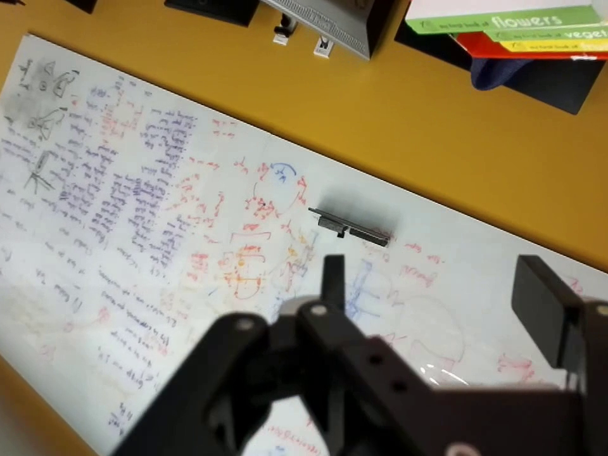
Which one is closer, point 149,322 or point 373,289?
point 373,289

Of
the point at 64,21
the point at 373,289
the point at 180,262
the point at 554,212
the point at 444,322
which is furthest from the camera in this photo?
the point at 64,21

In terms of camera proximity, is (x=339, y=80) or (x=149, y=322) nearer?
(x=339, y=80)

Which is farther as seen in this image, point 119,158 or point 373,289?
point 119,158

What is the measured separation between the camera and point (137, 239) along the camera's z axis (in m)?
2.042

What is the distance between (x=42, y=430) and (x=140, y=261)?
865mm

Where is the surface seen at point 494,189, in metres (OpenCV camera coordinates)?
(0.566, -0.114, 1.341)

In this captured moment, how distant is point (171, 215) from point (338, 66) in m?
0.903

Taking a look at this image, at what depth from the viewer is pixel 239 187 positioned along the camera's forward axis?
1.832 m

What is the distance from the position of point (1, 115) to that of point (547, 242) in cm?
282.4

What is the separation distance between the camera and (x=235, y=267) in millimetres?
1774

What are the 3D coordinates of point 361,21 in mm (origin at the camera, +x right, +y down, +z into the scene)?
(188, -668, 1492)

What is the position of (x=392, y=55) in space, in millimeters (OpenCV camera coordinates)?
(301, -587, 1560)

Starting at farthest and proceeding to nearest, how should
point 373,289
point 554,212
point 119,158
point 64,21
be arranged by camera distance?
point 64,21
point 119,158
point 373,289
point 554,212

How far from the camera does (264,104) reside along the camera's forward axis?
1824 millimetres

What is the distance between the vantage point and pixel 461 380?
1.336m

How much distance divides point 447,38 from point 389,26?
458 mm

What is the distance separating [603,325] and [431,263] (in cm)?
134.9

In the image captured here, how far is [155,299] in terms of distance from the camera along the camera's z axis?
1.926m

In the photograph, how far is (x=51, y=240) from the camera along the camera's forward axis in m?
2.309

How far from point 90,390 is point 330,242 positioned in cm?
121.9

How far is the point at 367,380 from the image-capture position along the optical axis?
0.088 meters

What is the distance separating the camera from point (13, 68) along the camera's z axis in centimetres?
271.6
